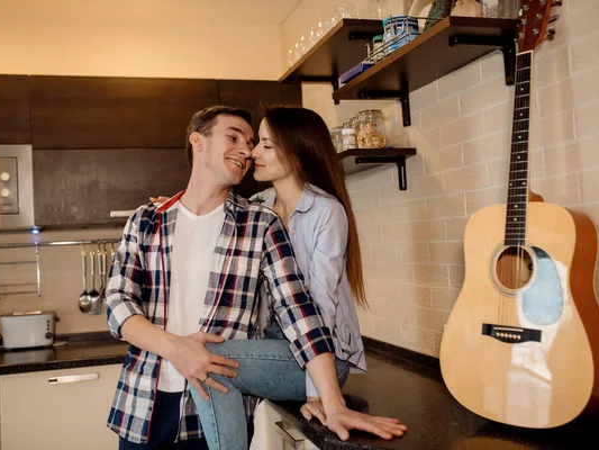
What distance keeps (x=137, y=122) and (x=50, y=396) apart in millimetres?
1365

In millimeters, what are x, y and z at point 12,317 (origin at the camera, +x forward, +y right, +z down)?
(3084, -1431, 463)

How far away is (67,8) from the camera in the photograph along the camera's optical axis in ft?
10.7

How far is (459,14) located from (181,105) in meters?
1.84

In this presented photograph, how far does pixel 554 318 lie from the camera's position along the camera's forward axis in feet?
4.26

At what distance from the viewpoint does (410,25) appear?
6.07 ft

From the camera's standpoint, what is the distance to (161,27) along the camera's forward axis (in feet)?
11.6

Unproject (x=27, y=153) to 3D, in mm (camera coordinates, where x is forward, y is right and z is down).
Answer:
(2994, -1318, -346)

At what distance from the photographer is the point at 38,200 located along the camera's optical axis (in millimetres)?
3001

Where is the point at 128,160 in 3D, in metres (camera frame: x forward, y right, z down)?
(3.11, -0.86, -0.32)

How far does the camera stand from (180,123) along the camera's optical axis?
10.4 feet

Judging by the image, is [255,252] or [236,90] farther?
[236,90]

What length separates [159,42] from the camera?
3534 mm

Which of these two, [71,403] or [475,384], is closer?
[475,384]

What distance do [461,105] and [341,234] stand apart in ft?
2.01

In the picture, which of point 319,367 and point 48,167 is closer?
point 319,367

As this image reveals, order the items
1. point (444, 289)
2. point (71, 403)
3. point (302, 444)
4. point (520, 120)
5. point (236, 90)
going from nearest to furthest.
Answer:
1. point (520, 120)
2. point (302, 444)
3. point (444, 289)
4. point (71, 403)
5. point (236, 90)

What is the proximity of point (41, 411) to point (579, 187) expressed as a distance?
2.35 metres

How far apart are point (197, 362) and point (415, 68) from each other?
3.70ft

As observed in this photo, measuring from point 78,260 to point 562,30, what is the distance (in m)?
2.72

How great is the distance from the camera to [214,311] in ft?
5.46

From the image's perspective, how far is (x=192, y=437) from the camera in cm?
165

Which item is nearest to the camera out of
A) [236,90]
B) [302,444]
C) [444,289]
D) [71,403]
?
[302,444]
